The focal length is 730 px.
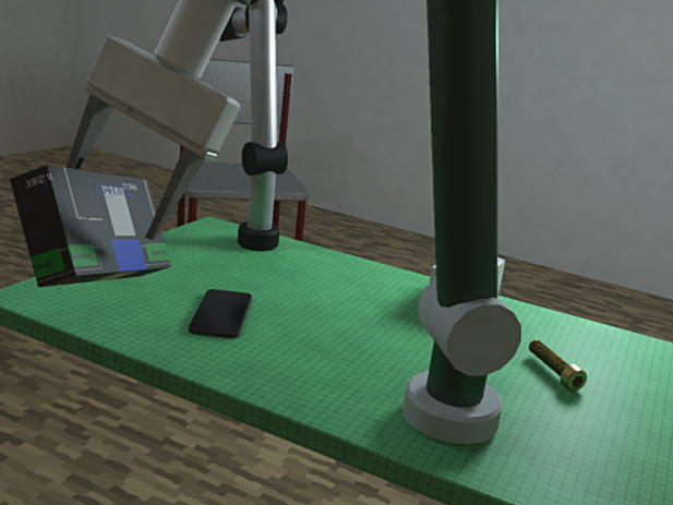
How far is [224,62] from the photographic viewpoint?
268.7 cm

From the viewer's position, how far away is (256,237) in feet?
4.17

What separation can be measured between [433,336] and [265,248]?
1.835 feet

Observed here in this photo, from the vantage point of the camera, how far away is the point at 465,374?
0.77 meters

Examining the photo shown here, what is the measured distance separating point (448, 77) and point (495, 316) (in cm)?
24.4

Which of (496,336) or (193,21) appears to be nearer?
(193,21)

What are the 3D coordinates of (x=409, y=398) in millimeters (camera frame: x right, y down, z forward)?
(80, 161, 800)

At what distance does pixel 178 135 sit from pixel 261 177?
625 millimetres

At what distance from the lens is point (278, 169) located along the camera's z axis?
125.6cm

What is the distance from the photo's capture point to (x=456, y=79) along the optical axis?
2.171ft

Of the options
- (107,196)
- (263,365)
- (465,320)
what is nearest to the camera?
(107,196)

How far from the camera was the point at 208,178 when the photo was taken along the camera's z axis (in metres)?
2.58

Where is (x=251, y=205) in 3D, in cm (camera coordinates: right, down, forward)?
(-14.9, -8.2, 127.3)

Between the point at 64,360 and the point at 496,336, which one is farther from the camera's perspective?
the point at 64,360

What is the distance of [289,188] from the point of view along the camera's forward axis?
2579mm

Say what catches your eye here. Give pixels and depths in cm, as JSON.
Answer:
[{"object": "phone", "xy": [220, 313], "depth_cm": 100.5}, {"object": "box", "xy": [87, 226], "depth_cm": 61.0}, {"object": "bolt", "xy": [559, 367], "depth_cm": 94.0}]

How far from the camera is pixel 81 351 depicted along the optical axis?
3.012ft

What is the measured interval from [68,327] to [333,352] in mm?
343
